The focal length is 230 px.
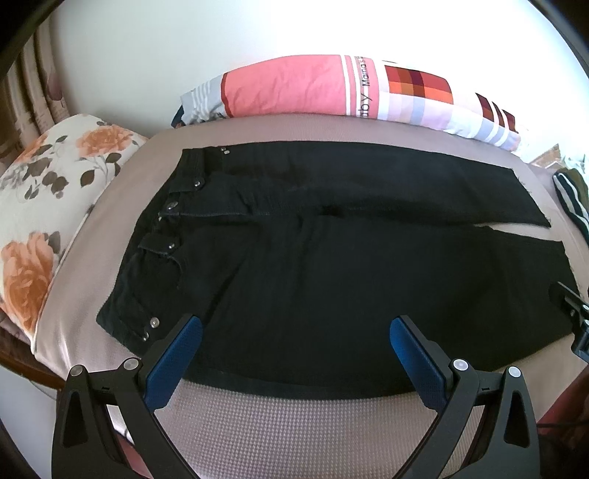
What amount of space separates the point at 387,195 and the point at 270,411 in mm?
274

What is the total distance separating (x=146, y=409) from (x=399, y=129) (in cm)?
58.1

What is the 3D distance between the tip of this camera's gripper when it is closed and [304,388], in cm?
8.4

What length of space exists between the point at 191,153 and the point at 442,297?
434 mm

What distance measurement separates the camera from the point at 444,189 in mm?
294

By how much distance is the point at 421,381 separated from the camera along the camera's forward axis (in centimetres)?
7.1

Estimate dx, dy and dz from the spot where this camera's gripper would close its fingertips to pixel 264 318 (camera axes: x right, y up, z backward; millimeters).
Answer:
(-28, -28, -67)

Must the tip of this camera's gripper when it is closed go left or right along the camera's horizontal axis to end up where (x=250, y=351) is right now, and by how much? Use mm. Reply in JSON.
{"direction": "left", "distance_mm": 38}

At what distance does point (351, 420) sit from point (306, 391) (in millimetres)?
46

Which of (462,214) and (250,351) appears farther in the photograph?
(462,214)

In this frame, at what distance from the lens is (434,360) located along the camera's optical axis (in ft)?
0.221

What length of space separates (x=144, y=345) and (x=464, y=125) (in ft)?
2.436

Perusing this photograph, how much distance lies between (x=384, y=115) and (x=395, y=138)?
0.086 m

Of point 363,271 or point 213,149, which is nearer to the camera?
point 363,271

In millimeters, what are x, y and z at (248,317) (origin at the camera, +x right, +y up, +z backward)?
(-42, -62, -198)

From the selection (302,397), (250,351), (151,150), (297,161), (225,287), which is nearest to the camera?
(302,397)

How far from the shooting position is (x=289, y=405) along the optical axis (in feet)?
0.503

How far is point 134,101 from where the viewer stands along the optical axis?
484 millimetres

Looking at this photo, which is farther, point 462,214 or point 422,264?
point 462,214

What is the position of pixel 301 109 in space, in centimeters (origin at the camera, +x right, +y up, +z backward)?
(1.6, 33.0, -46.5)

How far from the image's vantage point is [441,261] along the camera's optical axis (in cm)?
22.3

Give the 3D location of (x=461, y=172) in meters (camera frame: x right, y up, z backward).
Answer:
(0.314, 0.144, -0.326)

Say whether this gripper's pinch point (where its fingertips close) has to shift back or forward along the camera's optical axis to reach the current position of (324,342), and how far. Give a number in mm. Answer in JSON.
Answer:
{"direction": "forward", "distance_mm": 52}

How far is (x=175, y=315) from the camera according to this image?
19.3 cm

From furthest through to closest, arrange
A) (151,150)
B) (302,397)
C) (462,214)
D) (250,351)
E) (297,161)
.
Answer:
(151,150)
(297,161)
(462,214)
(250,351)
(302,397)

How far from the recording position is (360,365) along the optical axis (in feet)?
0.552

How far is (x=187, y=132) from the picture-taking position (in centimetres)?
47.6
